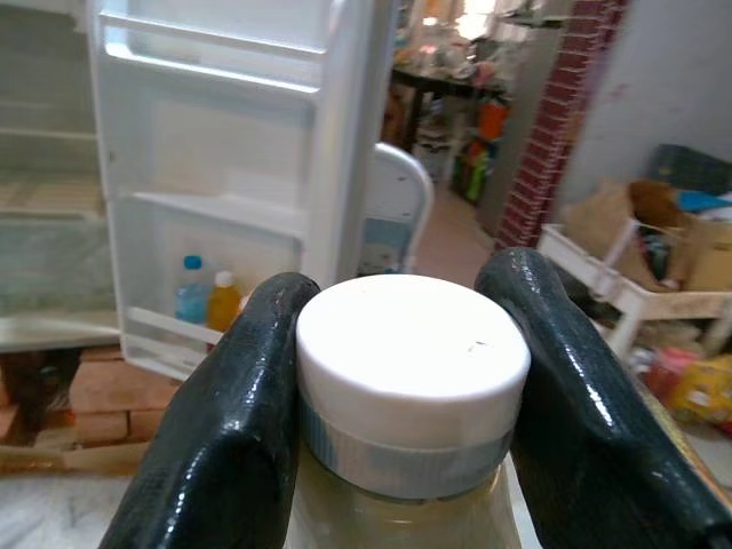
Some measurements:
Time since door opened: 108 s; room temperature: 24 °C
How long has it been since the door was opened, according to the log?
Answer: 108 seconds
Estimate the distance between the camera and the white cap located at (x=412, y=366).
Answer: 64 millimetres
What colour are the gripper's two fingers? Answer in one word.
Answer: Black
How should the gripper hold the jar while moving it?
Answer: Firmly and upright, without squeezing too hard.
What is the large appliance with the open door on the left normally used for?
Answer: It is used to keep food and drinks cold.
